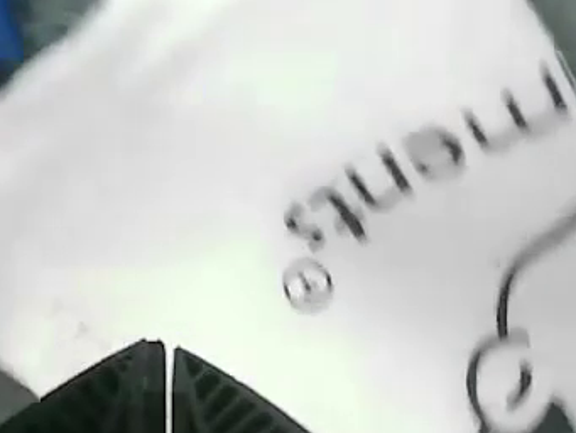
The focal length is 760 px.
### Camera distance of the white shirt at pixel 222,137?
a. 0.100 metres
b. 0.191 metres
b

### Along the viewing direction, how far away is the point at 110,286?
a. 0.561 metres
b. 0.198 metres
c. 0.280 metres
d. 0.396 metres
b

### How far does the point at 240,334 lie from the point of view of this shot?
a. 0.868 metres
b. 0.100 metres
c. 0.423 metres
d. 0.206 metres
d

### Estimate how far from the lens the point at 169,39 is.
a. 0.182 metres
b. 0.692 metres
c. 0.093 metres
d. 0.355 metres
a

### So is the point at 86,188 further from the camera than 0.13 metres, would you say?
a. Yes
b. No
a

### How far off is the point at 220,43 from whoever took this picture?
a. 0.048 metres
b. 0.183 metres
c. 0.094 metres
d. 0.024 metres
b

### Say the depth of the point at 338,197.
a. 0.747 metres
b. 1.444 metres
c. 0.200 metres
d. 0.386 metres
c

